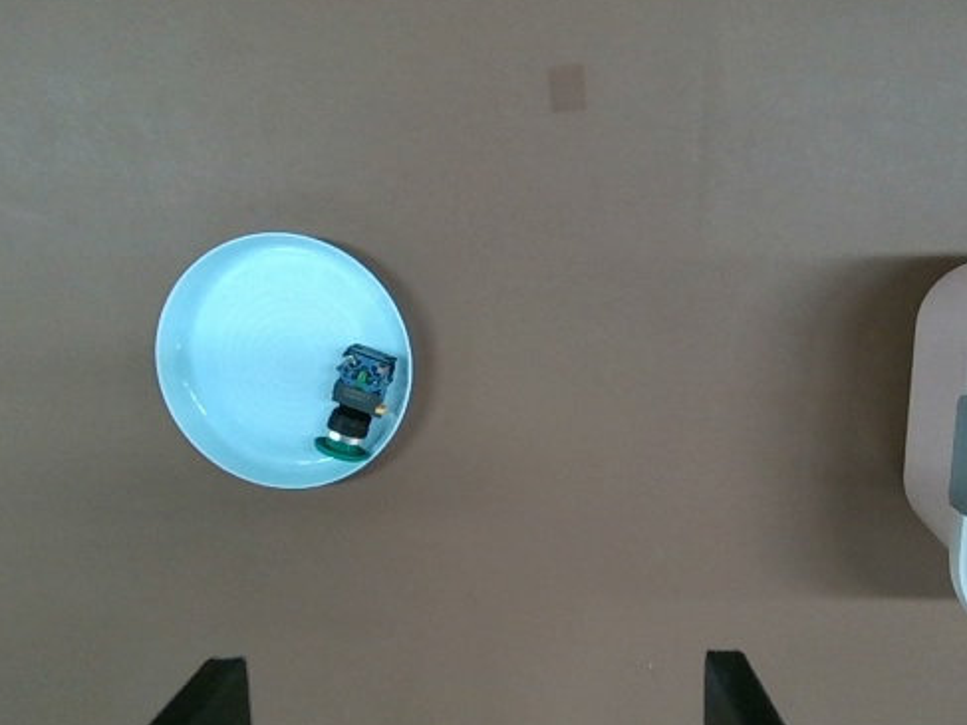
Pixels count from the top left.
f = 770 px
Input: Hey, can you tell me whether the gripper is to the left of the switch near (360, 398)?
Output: nope
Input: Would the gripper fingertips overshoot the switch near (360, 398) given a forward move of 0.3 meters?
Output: nope
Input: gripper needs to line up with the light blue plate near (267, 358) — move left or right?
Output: left
